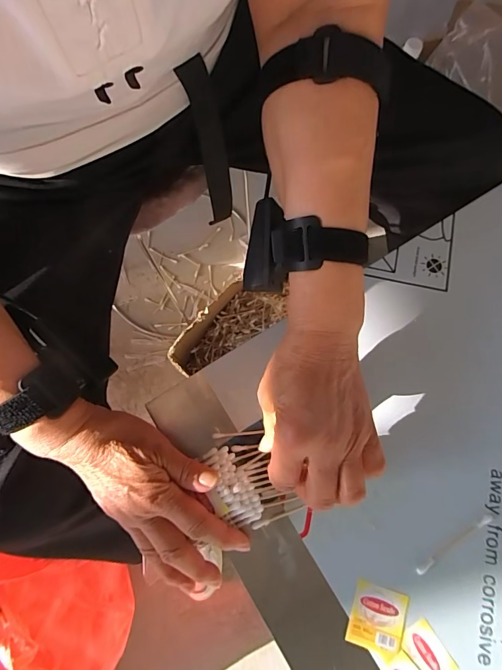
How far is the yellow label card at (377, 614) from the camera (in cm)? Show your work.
Opposite edges: (385, 588), (370, 651)
Actual size: about 4.9 cm
Size in pixels = sqrt((385 - 370)^2 + (651 - 588)^2) = 65 px
Focal length: about 380 px
Depth = focal length * actual size / size in pixels = 380 * 4.9 / 65 = 28.6 cm
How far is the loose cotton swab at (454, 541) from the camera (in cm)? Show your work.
Opposite edges: (416, 573), (491, 515)
Actual size: about 7.5 cm
Size in pixels = sqrt((491 - 416)^2 + (573 - 515)^2) = 95 px
Depth = focal length * actual size / size in pixels = 380 * 7.5 / 95 = 30.0 cm
